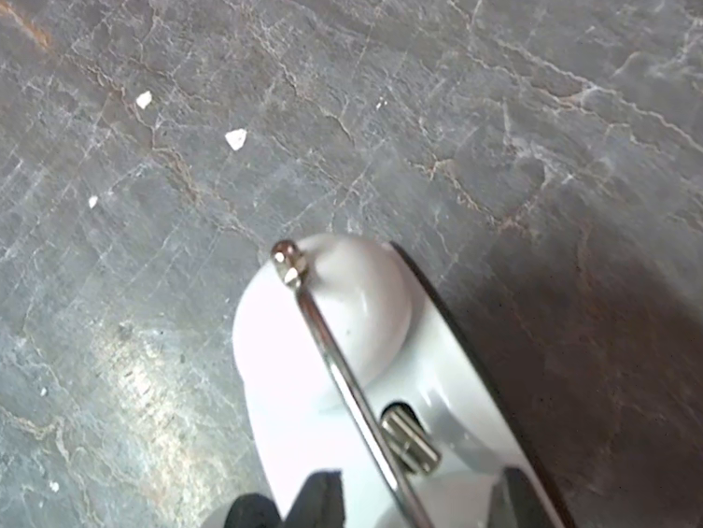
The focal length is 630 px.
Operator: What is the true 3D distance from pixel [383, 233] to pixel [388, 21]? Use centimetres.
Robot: Just about 8.2 centimetres.
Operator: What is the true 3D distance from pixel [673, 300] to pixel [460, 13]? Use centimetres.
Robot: Just about 12.4 centimetres.
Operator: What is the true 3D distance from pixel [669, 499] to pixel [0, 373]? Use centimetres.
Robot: Just about 23.5 centimetres.
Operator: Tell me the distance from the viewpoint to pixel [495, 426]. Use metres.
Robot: 0.119 metres, roughly.
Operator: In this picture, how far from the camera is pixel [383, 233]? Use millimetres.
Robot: The camera is 224 millimetres from pixel [383, 233].
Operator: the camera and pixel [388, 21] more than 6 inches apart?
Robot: yes
